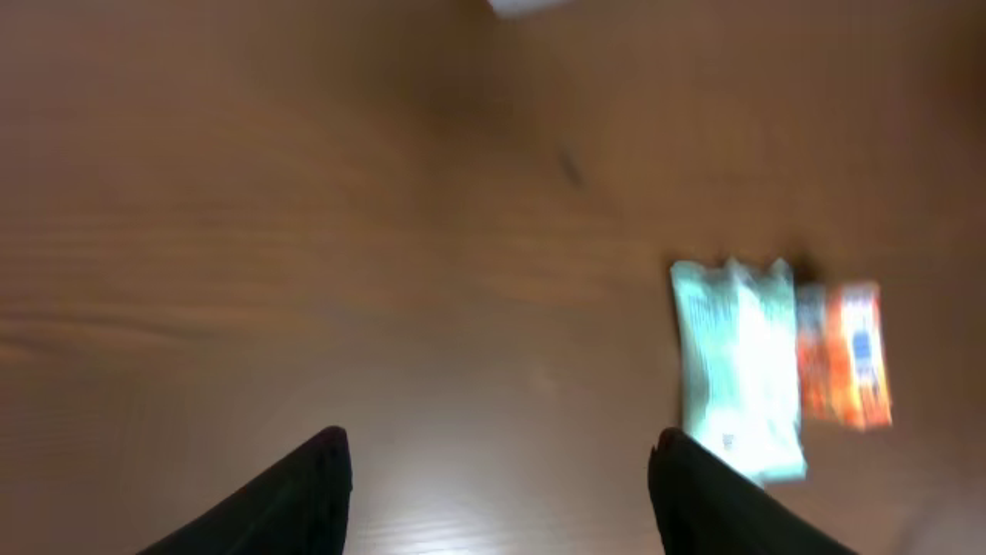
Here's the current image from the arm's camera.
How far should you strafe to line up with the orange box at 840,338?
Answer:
8.2 in right
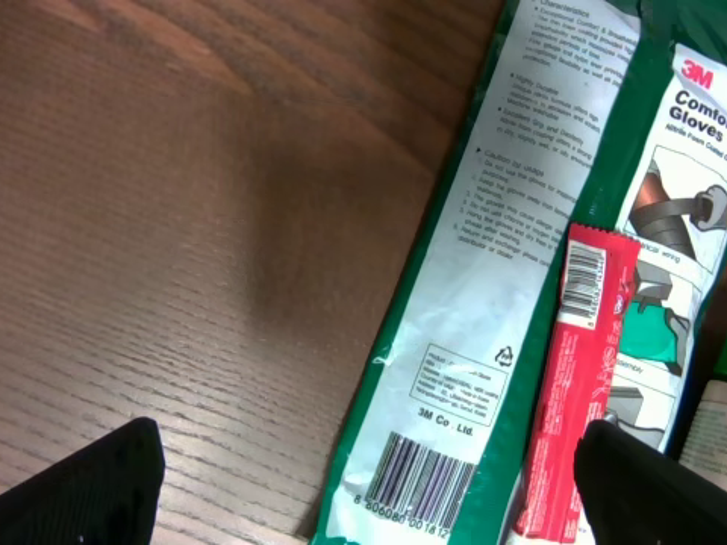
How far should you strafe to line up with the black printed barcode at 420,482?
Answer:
0.9 in right
